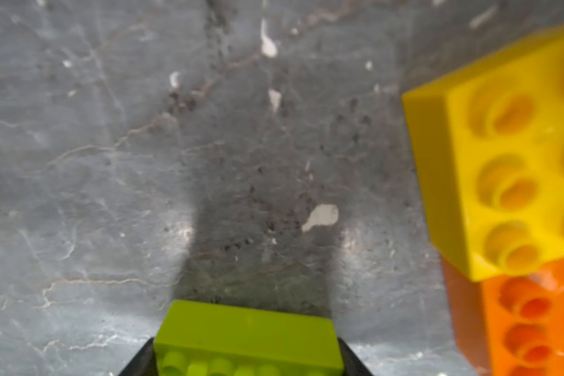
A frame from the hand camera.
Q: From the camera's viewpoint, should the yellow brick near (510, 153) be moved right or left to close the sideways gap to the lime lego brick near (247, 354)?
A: left
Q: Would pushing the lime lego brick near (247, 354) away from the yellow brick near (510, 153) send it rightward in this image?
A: no
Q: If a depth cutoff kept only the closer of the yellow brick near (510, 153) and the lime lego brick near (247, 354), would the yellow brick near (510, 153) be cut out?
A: no
